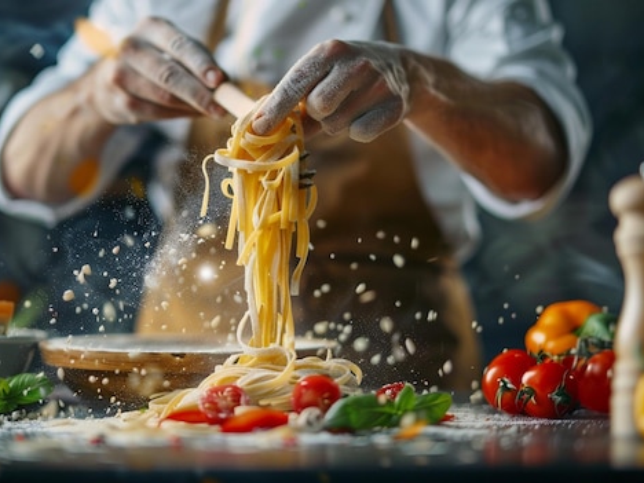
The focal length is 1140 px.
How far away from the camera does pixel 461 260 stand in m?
3.89

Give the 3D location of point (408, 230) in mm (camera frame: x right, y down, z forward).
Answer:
(285, -37, 3793)

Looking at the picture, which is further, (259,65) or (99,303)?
(259,65)

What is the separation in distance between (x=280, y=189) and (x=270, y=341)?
0.31m

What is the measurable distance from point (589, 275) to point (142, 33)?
1964mm

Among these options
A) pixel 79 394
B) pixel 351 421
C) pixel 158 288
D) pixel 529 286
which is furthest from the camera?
pixel 529 286

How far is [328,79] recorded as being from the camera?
88.8 inches

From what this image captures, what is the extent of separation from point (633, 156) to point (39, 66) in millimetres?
2184

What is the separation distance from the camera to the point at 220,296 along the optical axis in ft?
11.0

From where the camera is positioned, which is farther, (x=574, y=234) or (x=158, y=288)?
(x=574, y=234)

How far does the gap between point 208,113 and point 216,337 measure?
0.51 metres

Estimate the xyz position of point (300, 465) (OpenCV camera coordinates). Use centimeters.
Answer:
(-3, 28, 141)

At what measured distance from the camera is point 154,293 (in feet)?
11.1

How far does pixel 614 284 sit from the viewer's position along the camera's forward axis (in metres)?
3.98

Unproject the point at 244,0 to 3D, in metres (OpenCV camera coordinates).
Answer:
(-0.25, -0.78, 3.72)

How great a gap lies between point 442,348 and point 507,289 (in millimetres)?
356

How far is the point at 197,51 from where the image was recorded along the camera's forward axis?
8.36ft

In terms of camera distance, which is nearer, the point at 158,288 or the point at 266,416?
the point at 266,416

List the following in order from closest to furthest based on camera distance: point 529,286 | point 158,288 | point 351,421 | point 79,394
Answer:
point 351,421 < point 79,394 < point 158,288 < point 529,286

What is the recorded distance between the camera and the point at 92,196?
3849 mm

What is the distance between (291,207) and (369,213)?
1536mm

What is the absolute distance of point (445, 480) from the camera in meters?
1.40

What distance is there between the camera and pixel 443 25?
3.75 meters
